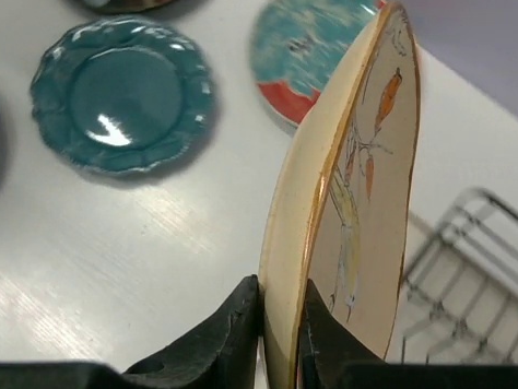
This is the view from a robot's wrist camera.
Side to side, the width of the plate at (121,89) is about 0.20 meters.
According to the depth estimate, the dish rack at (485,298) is 0.47 meters from the camera.
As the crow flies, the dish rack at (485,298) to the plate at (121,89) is 0.48 meters.
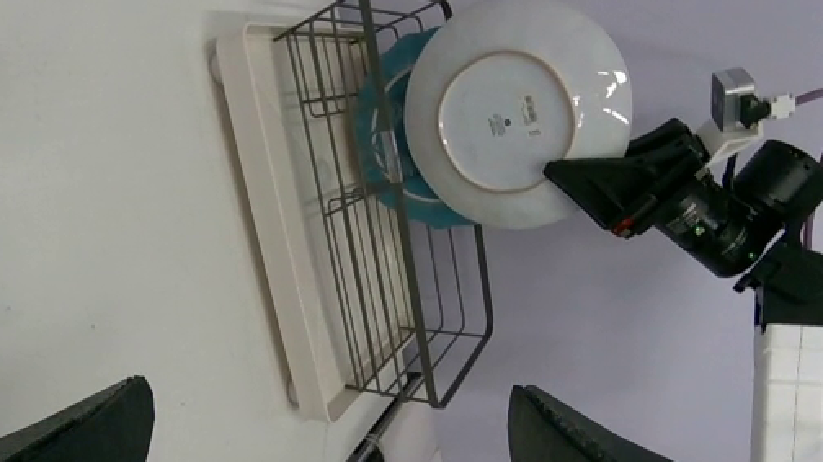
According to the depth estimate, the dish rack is 0.75 meters from the camera.
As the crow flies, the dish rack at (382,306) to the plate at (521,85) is 0.29 meters.
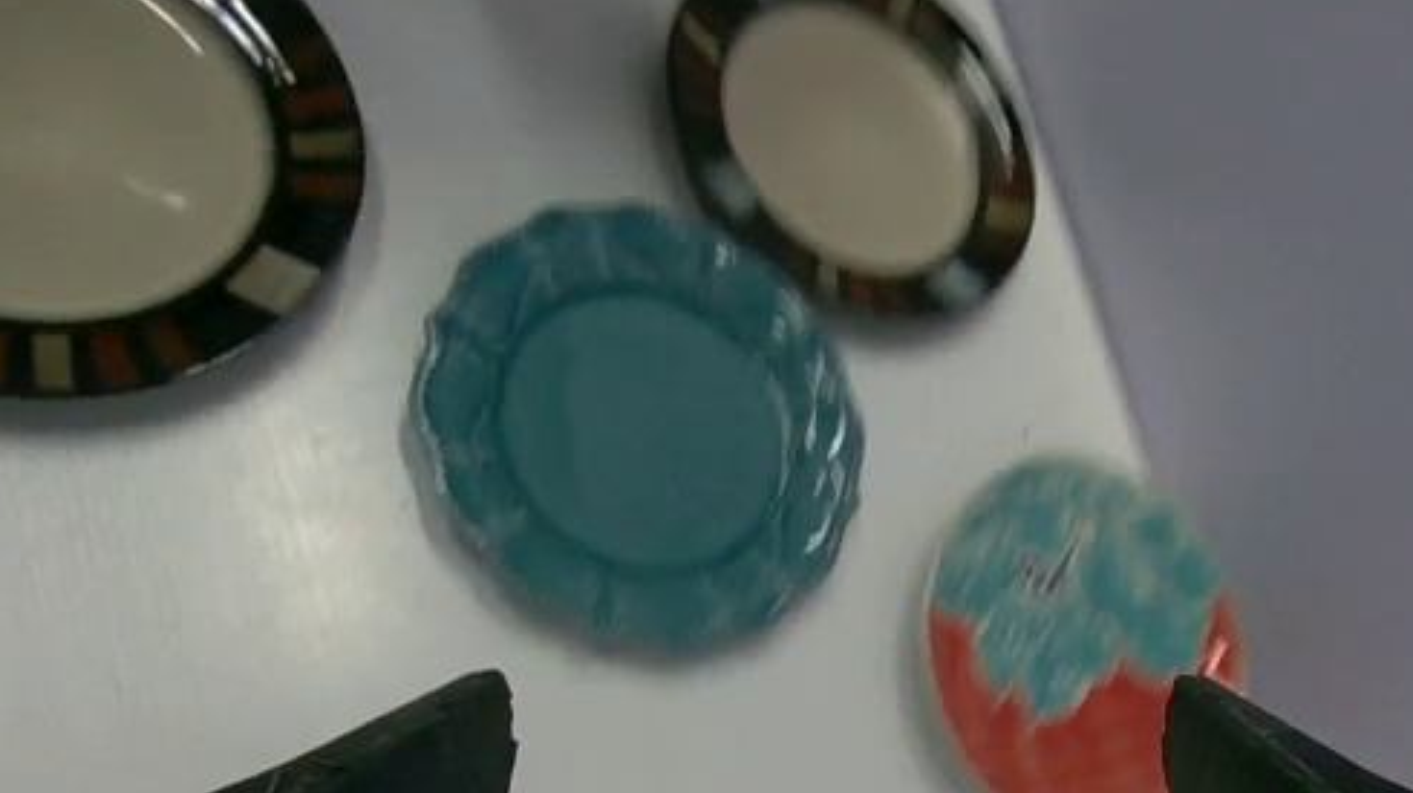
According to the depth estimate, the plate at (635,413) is 0.51 meters from the camera.
